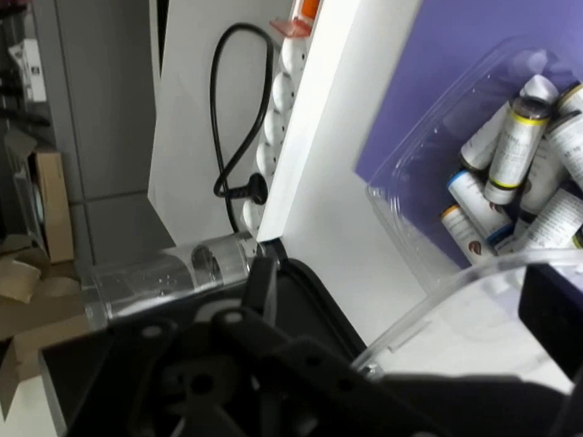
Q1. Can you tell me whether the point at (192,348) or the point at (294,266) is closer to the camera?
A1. The point at (192,348), it seems.

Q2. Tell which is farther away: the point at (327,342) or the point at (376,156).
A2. The point at (327,342) is further away.

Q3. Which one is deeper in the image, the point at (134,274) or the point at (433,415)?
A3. It's the point at (134,274).

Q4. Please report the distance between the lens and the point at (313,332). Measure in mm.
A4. Roughly 542 millimetres.

